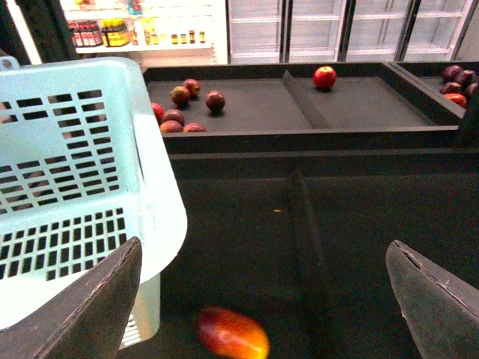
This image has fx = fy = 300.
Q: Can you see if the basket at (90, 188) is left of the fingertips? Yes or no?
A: Yes.
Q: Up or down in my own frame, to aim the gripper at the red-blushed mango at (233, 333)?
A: In the gripper's frame, pointing straight at the red-blushed mango at (233, 333) requires the gripper to move down.
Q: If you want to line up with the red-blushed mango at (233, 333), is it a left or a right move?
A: Relative to my fingers, the red-blushed mango at (233, 333) is on my left.
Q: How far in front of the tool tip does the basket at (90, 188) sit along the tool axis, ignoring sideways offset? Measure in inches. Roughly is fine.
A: Projected onto the approach axis, the distance from the fingertips to the basket at (90, 188) comes to 11 inches.
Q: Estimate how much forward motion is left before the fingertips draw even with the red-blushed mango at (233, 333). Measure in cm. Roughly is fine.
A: Along the gripper's pointing direction, the red-blushed mango at (233, 333) lies ahead of the fingertips by 18 centimetres.
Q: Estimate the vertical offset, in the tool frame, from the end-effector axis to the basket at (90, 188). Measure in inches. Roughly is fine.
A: In the tool frame, the vertical correction needed to align with the basket at (90, 188) is 6 inches down.
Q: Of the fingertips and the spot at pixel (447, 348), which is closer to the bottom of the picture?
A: The spot at pixel (447, 348) is closer to the bottom edge than the fingertips.
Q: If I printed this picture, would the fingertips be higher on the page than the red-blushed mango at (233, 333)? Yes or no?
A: Yes.
